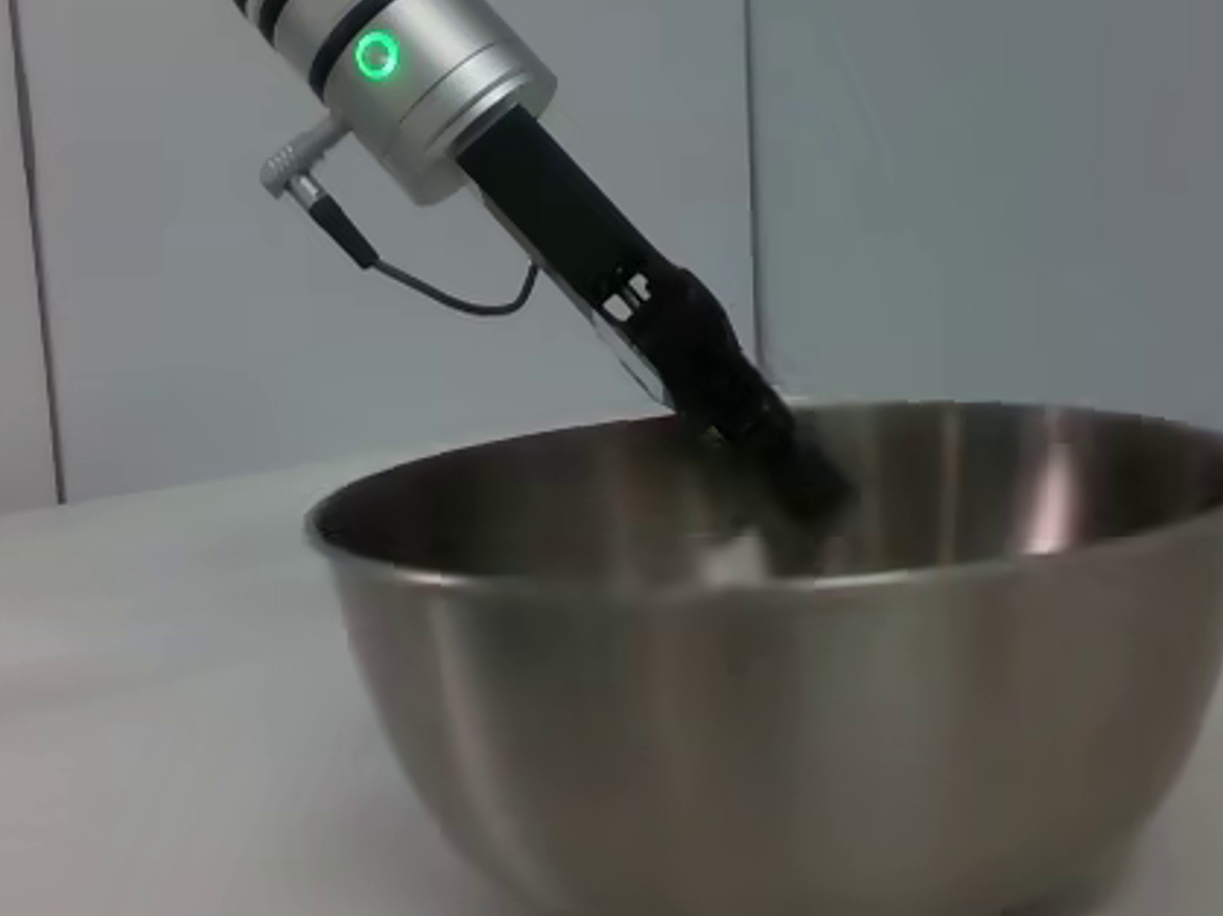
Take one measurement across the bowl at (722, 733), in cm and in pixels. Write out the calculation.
Physical span: about 17.6 cm
Edges: (378, 710), (1220, 654)
Span in the image = sqrt((1220 - 378)^2 + (710 - 654)^2) = 844 px
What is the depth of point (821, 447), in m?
0.51
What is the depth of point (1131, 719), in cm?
34.9
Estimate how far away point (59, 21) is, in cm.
83.0
